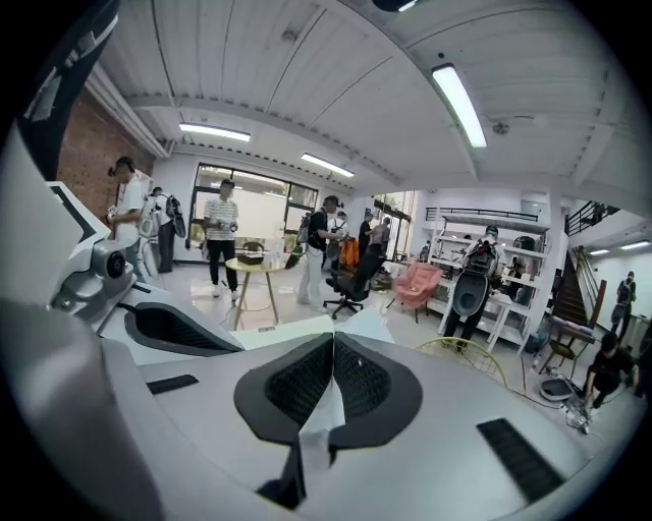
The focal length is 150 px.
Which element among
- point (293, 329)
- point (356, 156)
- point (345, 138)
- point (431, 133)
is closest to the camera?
point (293, 329)

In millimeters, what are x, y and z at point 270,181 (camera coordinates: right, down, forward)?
(-1770, -2191, 3844)

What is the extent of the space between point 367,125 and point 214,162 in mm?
3666

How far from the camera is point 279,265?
1.44 m

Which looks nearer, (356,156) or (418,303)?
(418,303)

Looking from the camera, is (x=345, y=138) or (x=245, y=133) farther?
(x=345, y=138)

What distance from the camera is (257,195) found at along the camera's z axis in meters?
3.78

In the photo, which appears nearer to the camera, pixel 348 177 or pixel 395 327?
pixel 395 327

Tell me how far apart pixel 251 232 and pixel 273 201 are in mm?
1065

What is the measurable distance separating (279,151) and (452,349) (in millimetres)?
4709

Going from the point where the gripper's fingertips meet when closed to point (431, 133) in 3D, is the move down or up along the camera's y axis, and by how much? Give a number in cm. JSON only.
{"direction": "up", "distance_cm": 187.2}

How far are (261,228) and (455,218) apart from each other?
4.56 m

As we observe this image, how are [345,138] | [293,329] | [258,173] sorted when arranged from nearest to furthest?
[293,329] < [345,138] < [258,173]

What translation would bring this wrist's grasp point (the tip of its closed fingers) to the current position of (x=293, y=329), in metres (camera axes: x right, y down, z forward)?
(-0.084, 0.104, 0.219)

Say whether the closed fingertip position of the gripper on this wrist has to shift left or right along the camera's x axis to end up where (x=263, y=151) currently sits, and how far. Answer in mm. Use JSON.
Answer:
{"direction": "left", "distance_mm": 1630}

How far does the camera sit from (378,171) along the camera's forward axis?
3116 millimetres

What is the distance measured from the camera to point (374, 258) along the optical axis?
1.83m

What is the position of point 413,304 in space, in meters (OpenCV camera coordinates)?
(1.260, 0.715, 2.248)

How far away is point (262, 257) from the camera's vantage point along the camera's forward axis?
138.9 centimetres

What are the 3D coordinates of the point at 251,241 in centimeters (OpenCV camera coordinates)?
(-221.1, -49.1, 380.4)

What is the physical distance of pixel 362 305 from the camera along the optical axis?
2.40 metres

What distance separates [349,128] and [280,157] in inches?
80.40

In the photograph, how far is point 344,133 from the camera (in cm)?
212.7

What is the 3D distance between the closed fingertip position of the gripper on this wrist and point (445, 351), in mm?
2173

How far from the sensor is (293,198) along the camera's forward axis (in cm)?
430.7

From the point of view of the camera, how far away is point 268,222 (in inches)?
161.32

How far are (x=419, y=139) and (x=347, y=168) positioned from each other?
188.3cm
